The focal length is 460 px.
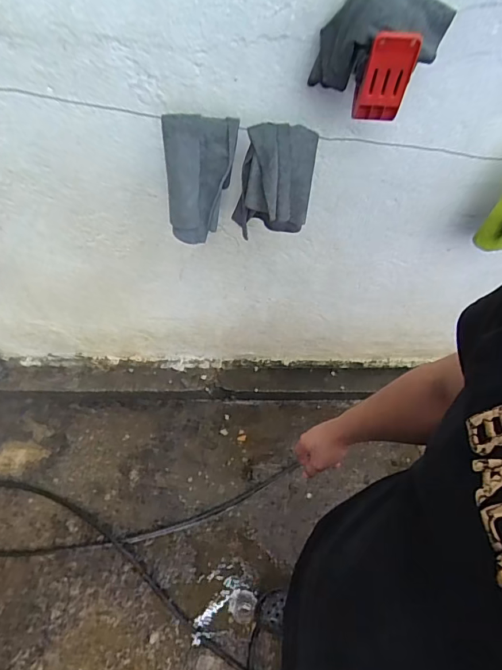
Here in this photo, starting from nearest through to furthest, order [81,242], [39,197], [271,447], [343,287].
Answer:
[39,197] → [81,242] → [343,287] → [271,447]

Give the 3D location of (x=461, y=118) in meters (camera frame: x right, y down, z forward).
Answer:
(0.423, -0.436, 0.915)

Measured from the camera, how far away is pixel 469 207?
108.6 cm

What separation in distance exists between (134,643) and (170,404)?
0.654 meters

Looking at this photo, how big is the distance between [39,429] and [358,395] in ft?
3.387

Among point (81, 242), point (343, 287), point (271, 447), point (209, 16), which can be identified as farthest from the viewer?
point (271, 447)

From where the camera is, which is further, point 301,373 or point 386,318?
point 301,373

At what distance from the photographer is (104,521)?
1.293 metres

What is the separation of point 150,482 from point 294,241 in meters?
0.827

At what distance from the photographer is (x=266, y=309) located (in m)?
1.339

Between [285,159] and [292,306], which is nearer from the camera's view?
[285,159]

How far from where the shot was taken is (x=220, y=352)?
150.0 centimetres

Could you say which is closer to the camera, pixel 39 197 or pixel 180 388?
pixel 39 197

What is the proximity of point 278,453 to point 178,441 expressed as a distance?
1.049ft

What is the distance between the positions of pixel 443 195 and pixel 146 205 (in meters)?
0.677

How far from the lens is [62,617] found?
3.858 ft

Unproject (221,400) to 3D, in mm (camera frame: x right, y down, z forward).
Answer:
(-96, 218, 1512)

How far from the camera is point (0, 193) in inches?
37.66

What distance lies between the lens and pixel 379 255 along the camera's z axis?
3.899 feet

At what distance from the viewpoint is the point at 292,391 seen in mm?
1508

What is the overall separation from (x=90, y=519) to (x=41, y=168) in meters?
0.943

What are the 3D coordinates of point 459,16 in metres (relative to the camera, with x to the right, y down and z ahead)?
(0.349, -0.532, 0.761)

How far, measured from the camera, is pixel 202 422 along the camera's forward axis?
148.7 centimetres
